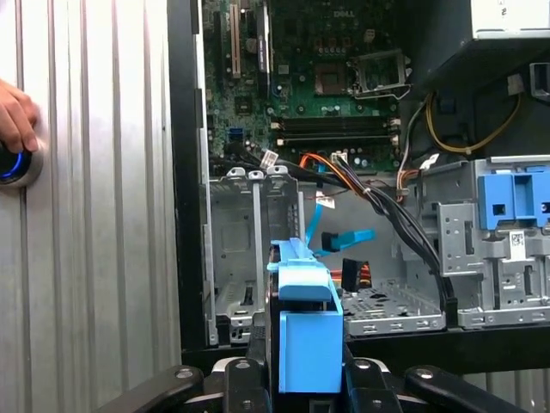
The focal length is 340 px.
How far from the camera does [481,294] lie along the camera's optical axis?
28.8 centimetres

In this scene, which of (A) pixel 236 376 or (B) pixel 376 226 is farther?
(B) pixel 376 226

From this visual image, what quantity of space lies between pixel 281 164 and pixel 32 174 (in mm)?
316

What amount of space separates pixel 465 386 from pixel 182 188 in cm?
21.7

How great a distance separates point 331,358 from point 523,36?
33.8 centimetres

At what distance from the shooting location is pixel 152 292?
433mm

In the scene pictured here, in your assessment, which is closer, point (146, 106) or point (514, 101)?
point (514, 101)

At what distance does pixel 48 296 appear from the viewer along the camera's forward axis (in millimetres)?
426

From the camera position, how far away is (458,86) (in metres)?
0.404

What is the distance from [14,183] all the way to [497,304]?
53.4 centimetres

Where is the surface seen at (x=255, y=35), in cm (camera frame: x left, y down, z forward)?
(2.1, -21.5, 41.8)

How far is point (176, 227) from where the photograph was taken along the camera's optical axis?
0.860 ft

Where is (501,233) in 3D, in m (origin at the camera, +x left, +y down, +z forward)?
(-0.194, 0.020, 0.286)

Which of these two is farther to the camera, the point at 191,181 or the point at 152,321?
the point at 152,321

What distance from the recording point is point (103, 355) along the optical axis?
1.403 ft

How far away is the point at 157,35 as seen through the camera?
1.444ft

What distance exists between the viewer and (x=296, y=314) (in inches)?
4.25
